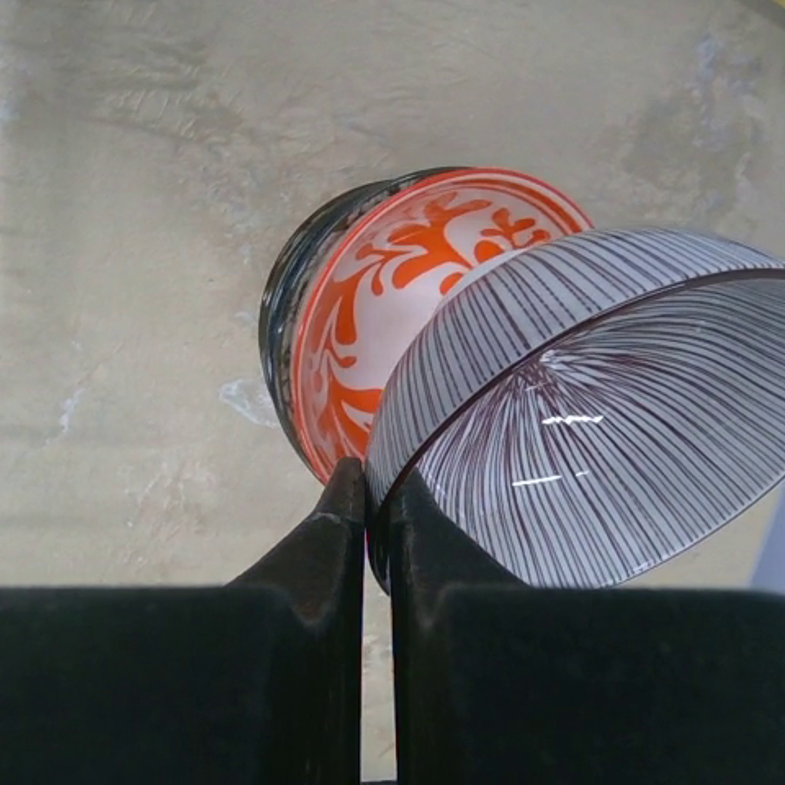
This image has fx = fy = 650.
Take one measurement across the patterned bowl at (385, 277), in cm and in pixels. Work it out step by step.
True size ≈ 10.0 cm
Opposite edges: (281, 418), (521, 174)
Size in pixels = sqrt((521 - 281)^2 + (418 - 174)^2) = 342 px
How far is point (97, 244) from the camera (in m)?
0.27
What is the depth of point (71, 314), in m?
0.27
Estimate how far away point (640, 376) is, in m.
0.16
